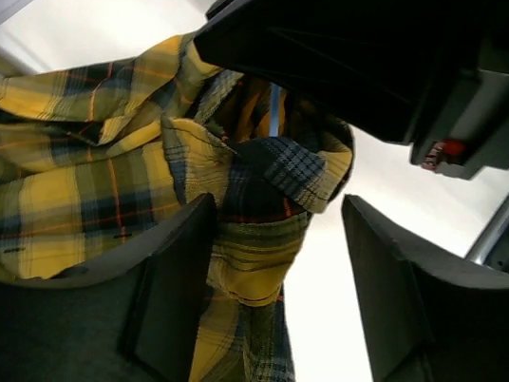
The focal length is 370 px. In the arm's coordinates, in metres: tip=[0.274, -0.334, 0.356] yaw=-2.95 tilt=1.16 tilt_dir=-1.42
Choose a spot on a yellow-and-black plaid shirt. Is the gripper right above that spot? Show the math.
Yellow-and-black plaid shirt: pixel (95, 151)
Spot straight below the gripper: (280, 205)
Gap right in the picture ≈ -0.188 m
Gap up in the picture ≈ 0.099 m
Picture right, in the arm's axes = (cos(yaw), sin(yaw)) = (cos(-2.95), sin(-2.95)) = (-0.982, -0.190)
Picture up, in the arm's axes = (-sin(yaw), cos(yaw)) = (0.190, -0.982)
Move = gap right * picture right + gap up * picture up = -0.188 * (-0.982, -0.190) + 0.099 * (0.190, -0.982) = (0.203, -0.061) m
Target = tip + move = (0.274, -0.334) + (0.203, -0.061) = (0.477, -0.395) m
Length of the move = sqrt(0.203^2 + (-0.061)^2) = 0.212 m
Lined up (within 0.02 m)? 0.212 >= 0.02, so no
